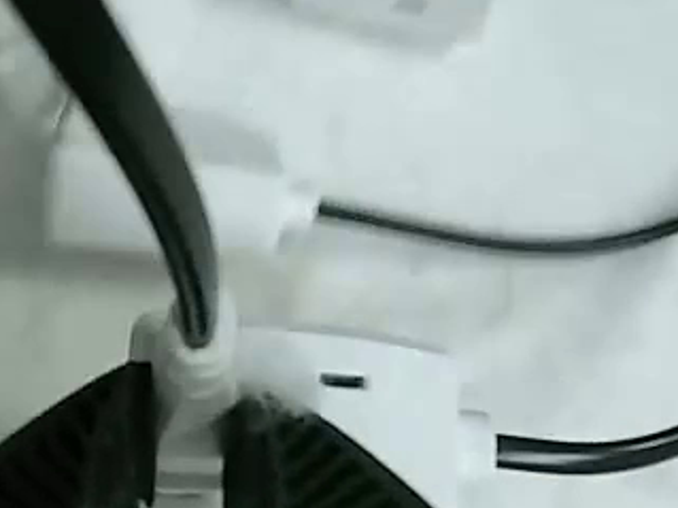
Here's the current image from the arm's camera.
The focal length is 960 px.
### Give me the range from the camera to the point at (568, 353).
approximately 22.4 cm

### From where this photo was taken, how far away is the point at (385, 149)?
approximately 23.3 cm

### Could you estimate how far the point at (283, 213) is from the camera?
approximately 20.0 cm

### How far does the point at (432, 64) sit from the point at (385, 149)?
approximately 2.7 cm

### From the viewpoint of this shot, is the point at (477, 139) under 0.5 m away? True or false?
true

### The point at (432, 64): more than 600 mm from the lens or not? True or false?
false

